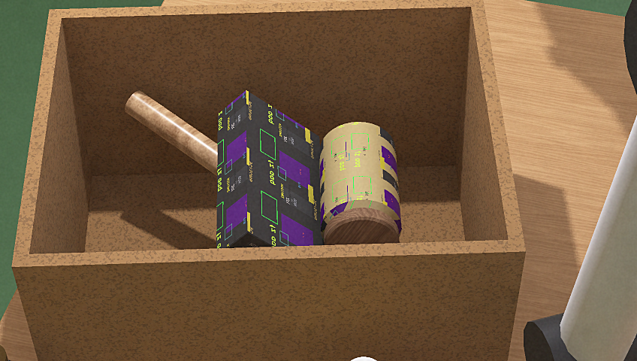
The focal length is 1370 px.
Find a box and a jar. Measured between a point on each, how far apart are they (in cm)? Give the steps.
Box: pixel (266, 178), depth ≈ 119.9 cm
Jar: pixel (359, 186), depth ≈ 119.1 cm
Offset in the image plane ≈ 8.1 cm
Depth offset = 119.9 − 119.1 = 0.8 cm
Total distance = √(offset in the image plane² + depth offset²) = √(8.1² + 0.8²) = 8.1 cm
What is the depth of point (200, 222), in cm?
137.6
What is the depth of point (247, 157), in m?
1.196
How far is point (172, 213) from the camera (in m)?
1.383
